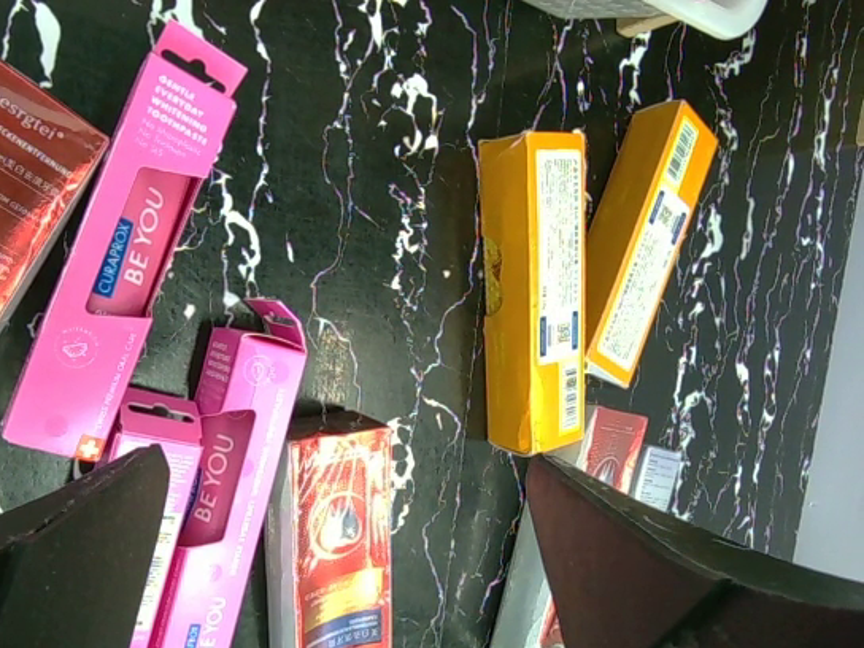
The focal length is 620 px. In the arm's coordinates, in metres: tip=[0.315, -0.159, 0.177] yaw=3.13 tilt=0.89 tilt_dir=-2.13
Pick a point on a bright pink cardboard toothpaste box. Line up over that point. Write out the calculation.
Bright pink cardboard toothpaste box: at (153, 420)
Where the gripper would land: (160, 383)
Error right in the image ~ -0.011 m
Error up in the image ~ -0.011 m
Image right, in the arm's axes = (cos(yaw), sin(yaw)) = (cos(3.13), sin(3.13)) = (-1.000, 0.012)
Image up, in the arm's axes = (-sin(yaw), cos(yaw)) = (-0.012, -1.000)
Move = error right * image right + error up * image up = -0.011 * (-1.000, 0.012) + (-0.011) * (-0.012, -1.000) = (0.011, 0.011) m
Target = tip + move = (0.315, -0.159) + (0.011, 0.011) = (0.326, -0.148) m
Length of the move = sqrt(0.011**2 + 0.011**2) = 0.016 m
Lined up before moving (within 0.02 m)? 0.016 < 0.02, so yes
